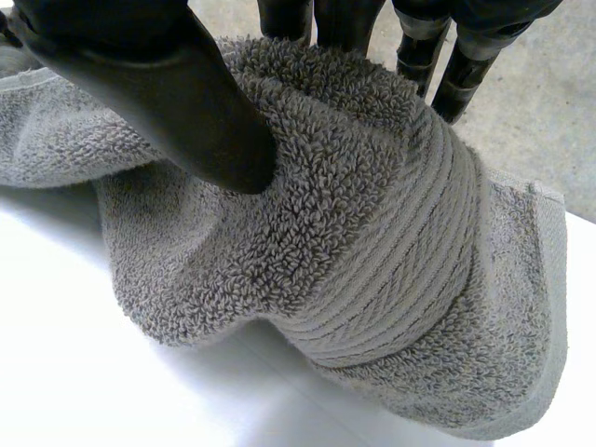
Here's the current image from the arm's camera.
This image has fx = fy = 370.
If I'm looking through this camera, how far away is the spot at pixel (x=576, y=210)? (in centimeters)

54.9 centimeters.

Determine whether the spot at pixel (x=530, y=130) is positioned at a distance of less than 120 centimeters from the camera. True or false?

True.

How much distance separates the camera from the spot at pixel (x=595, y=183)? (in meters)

0.527 meters.

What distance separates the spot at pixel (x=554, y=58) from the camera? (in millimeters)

508 millimeters.

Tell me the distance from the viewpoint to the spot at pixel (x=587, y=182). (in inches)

20.9 inches.

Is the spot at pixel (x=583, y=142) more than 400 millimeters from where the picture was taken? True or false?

True.

